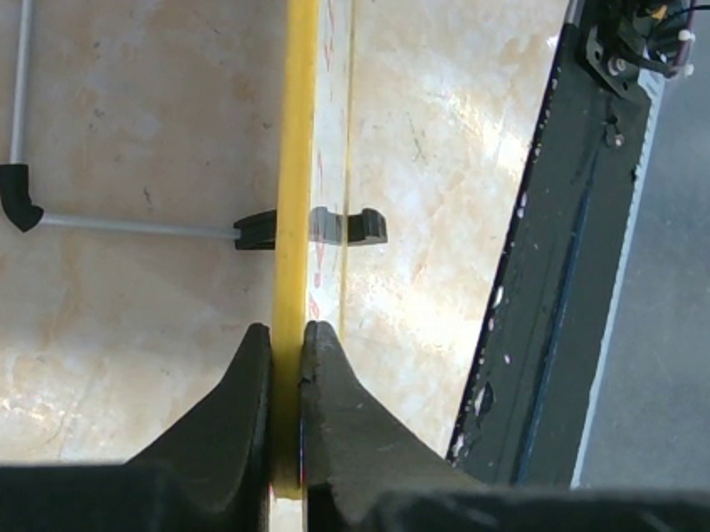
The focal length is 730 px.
pixel x=173, y=193 depth (millimetres): 311
pixel x=606, y=375 camera depth (millimetres): 538
distance camera to pixel x=625, y=31 (millimetres): 552
pixel x=173, y=193–pixel x=606, y=375 distance (millimetres): 361
